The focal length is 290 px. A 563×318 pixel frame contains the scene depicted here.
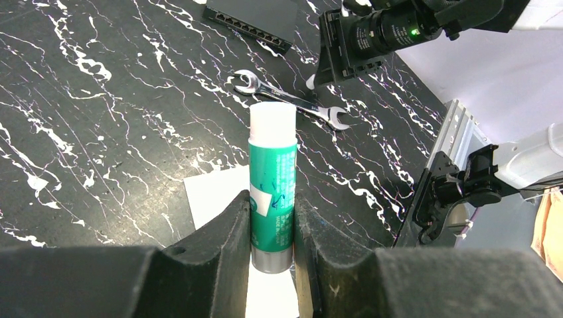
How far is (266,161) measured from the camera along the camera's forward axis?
110mm

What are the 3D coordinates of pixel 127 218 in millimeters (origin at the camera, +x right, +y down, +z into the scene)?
(-176, 67, 337)

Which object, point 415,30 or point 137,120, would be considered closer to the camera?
point 415,30

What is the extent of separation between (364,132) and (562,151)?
28.1 centimetres

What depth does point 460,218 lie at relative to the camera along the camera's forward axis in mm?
590

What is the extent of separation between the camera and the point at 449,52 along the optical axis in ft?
2.157

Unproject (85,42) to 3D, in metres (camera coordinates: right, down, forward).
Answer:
(-0.254, -0.159, 0.377)

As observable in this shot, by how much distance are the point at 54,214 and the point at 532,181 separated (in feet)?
2.148

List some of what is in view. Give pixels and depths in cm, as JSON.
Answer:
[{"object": "green glue stick", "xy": [272, 165], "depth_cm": 11.0}, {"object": "envelope", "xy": [216, 195], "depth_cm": 39.1}]

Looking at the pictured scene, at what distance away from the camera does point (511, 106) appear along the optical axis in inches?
26.56

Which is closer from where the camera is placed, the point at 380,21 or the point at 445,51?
the point at 380,21

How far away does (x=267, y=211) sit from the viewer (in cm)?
11.6

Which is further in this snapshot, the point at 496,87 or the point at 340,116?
the point at 496,87

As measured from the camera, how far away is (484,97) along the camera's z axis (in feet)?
2.264

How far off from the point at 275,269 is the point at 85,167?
308 millimetres

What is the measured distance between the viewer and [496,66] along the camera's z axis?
63.0 centimetres

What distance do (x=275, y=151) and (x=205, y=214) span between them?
29.4cm

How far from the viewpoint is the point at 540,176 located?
42.9cm
